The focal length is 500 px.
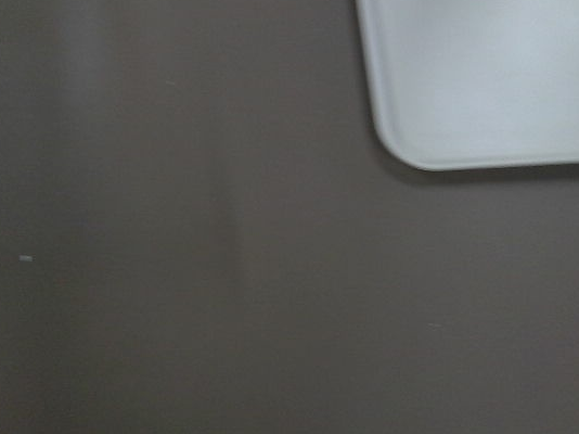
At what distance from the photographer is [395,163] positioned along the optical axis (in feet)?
1.12

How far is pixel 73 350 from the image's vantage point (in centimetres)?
32.2

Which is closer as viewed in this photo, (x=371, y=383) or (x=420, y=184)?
(x=371, y=383)

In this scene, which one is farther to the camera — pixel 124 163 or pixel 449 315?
pixel 124 163

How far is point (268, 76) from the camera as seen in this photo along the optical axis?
35.9cm

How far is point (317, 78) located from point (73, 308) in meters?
0.23

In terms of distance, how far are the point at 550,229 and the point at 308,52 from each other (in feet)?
0.67

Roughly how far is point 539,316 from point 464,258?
5.7 cm

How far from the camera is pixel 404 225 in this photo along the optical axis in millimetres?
331

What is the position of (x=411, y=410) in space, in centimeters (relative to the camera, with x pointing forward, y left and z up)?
(30.5, -7.3, -11.6)

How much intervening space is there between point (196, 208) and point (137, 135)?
70 mm

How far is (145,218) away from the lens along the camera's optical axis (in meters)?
0.34

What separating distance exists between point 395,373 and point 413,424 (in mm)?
30

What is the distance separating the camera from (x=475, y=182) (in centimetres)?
33.5

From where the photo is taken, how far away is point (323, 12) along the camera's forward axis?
14.54 inches

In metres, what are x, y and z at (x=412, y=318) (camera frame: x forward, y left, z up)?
(0.317, -0.077, -0.064)

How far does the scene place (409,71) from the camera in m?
0.35

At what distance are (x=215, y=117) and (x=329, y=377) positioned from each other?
0.620ft

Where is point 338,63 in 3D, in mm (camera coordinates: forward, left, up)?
(359, -35, 110)

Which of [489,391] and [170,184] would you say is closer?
[489,391]

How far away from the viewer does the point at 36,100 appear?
1.190 ft
